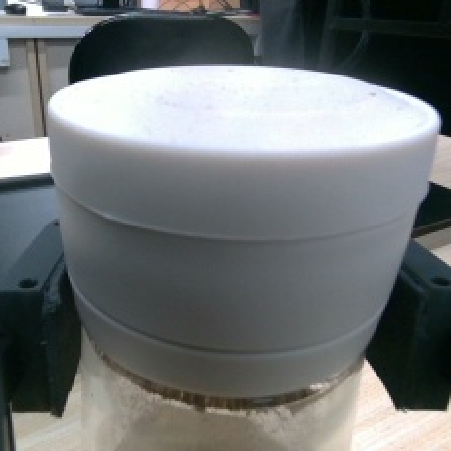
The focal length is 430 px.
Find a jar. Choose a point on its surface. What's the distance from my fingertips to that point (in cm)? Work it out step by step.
Where the fingertips would meet: pixel (209, 242), depth: about 11.4 cm
Jar: pixel (239, 221), depth: about 5.4 cm
Ahead = object depth - fingertip depth = 5.4 - 11.4 = -6.0 cm
Right of the fingertips: about -0.1 cm
Down from the fingertips: about -0.6 cm
Distance = sqrt(ahead^2 + right^2 + down^2) = sqrt((-6.0)^2 + (-0.1)^2 + (-0.6)^2) = 6.0 cm
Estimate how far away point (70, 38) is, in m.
1.49
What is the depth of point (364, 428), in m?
0.19
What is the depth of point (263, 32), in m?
1.58
